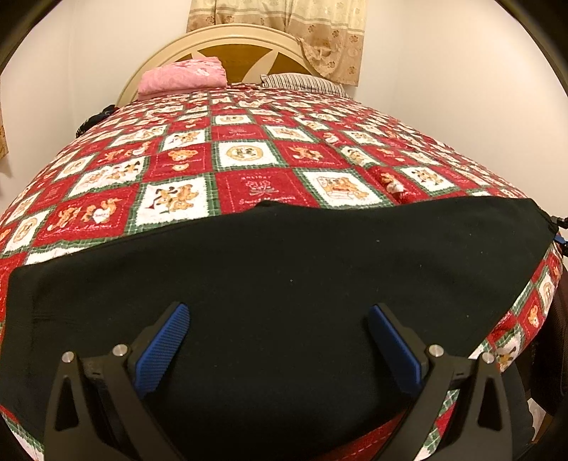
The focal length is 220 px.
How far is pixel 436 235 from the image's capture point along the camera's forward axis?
167mm

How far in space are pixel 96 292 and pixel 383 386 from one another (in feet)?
0.587

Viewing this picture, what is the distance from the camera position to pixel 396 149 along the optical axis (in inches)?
15.11

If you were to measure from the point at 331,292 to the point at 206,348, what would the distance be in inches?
3.00

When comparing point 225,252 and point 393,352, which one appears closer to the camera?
point 393,352

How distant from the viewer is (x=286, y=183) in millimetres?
235

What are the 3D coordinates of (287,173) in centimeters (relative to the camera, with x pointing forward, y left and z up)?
(25.1, -1.1, 8.2)

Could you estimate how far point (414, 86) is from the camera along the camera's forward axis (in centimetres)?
134.6

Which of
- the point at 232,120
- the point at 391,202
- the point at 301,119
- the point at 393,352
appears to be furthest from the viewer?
the point at 301,119

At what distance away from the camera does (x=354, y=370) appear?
90 mm

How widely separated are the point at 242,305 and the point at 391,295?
0.093 metres

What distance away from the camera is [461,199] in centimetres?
20.7

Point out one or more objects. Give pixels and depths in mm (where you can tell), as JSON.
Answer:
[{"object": "pink pillow", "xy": [182, 75], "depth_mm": 920}, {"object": "cream headboard", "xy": [227, 38]}, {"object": "striped pillow", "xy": [301, 82], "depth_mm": 1202}, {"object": "pants", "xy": [284, 283], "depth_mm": 125}, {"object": "beige curtain", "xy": [319, 28]}]

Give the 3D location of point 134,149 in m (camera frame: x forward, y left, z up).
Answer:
(0.300, 0.254, 0.164)

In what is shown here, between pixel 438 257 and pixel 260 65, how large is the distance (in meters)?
1.806

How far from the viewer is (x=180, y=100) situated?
767mm

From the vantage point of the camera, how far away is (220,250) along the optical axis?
0.135 m

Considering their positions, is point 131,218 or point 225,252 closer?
point 225,252
